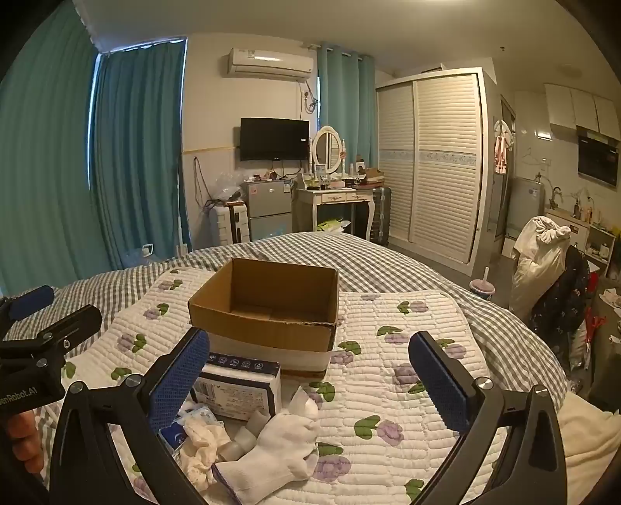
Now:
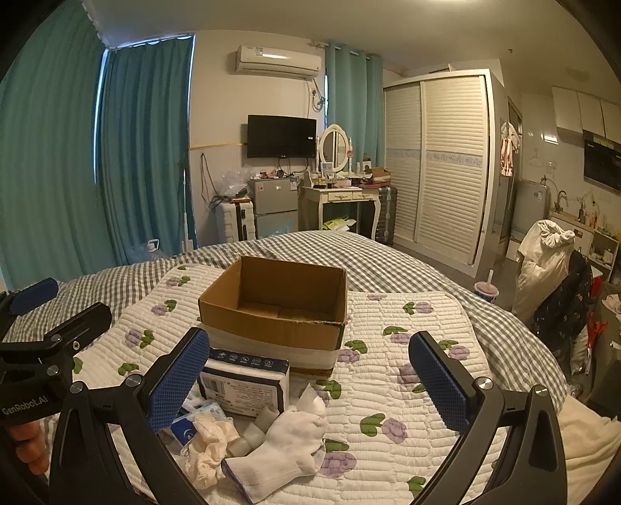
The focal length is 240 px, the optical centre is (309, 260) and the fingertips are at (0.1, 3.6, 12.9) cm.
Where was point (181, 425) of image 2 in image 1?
[172, 429]
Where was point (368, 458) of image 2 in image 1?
[363, 461]
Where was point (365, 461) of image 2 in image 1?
[360, 465]
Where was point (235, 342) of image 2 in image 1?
[225, 344]
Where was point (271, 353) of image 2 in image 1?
[262, 355]
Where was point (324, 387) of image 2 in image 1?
[317, 389]
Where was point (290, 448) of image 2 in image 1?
[282, 452]
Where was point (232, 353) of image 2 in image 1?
[222, 356]
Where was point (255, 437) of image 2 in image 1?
[247, 441]
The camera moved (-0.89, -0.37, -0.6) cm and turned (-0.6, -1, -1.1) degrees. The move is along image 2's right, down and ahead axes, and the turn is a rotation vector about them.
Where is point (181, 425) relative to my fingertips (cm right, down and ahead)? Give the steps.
Match in image 1: (172, 429)
Lens distortion: too large to triangulate
Depth ≈ 20.3 cm
Right of the camera ≈ -15.0 cm
Down from the camera ≈ 19.4 cm
Offset = (right, down, depth) - fingertips = (-15.0, 19.4, 20.3) - (0.1, 3.6, 12.9) = (-15.1, 15.8, 7.4) cm
Would closing now pinch that exact spot? no
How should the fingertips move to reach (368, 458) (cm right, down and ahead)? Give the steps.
Match in image 1: (363, 461)
Lens distortion: too large to triangulate
Depth ≈ 20.8 cm
Right of the camera ≈ 7.2 cm
Down from the camera ≈ 23.8 cm
Offset = (right, down, depth) - fingertips = (7.2, 23.8, 20.8) - (0.1, 3.6, 12.9) = (7.1, 20.2, 7.9) cm
Would closing now pinch that exact spot? no
